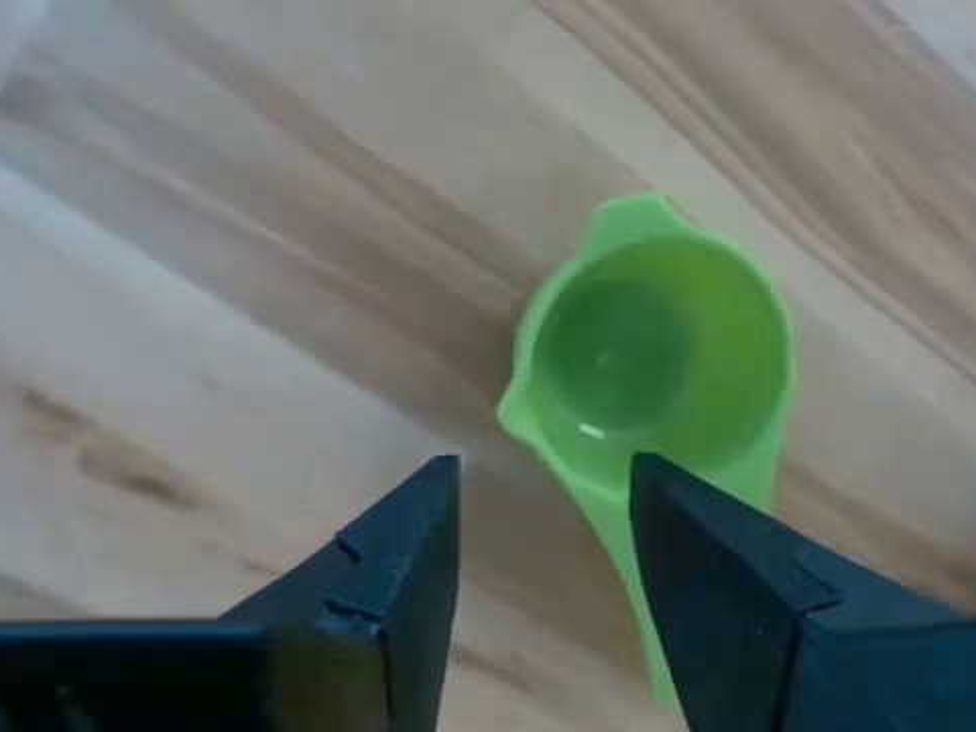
Operator check: the green cup left or right of TCP? Tell me briefly.
Easy: right.
How far must I push the gripper forward so the fingertips line up with the green cup? Answer in a sentence.
The green cup is 7.7 cm ahead.
